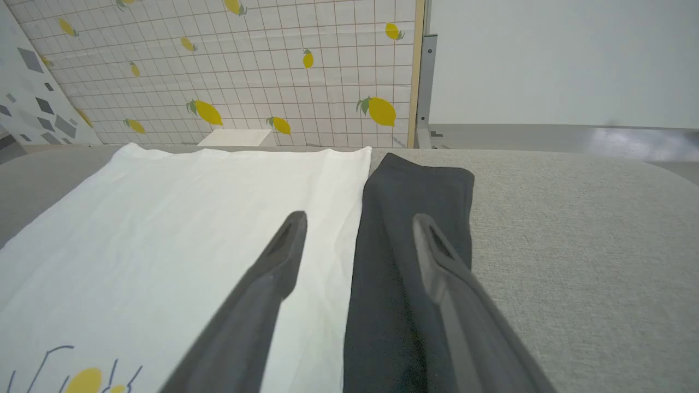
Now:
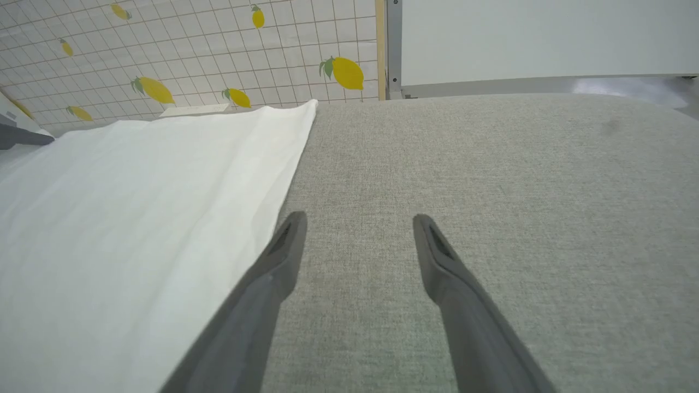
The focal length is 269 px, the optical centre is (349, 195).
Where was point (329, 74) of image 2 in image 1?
[364, 111]
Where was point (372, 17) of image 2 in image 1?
[409, 66]
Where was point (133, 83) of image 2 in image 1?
[188, 104]
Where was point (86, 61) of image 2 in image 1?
[150, 83]
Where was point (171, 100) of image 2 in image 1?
[220, 122]
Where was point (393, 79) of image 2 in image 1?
[421, 118]
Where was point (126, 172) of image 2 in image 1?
[222, 195]
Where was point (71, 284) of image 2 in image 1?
[196, 282]
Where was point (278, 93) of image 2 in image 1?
[316, 124]
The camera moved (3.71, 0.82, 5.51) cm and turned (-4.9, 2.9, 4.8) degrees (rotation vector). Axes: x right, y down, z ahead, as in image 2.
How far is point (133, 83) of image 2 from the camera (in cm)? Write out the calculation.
In image 1: (188, 104)
Lens distortion: too large to triangulate
Depth ≈ 80.1 cm
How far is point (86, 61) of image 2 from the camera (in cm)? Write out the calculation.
In image 1: (150, 83)
Lens distortion: too large to triangulate
Depth ≈ 75.8 cm
